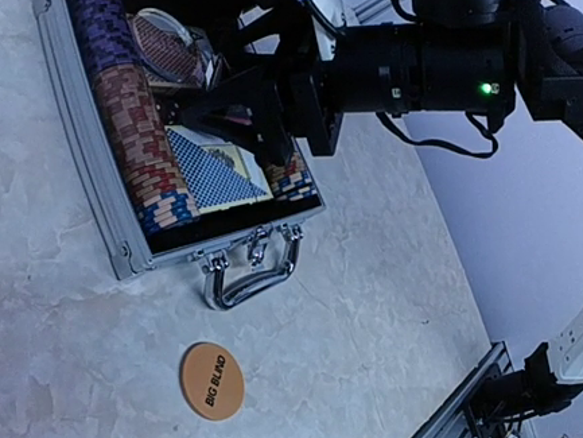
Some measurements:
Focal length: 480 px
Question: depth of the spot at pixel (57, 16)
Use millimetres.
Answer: approx. 262 mm

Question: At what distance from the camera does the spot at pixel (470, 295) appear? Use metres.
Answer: approx. 0.751 m

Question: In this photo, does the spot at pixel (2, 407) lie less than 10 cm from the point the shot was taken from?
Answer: no

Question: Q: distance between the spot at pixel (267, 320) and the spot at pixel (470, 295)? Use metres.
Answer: approx. 0.520 m

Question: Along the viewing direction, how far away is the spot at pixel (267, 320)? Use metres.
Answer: approx. 0.344 m

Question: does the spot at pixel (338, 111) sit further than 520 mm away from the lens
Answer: no

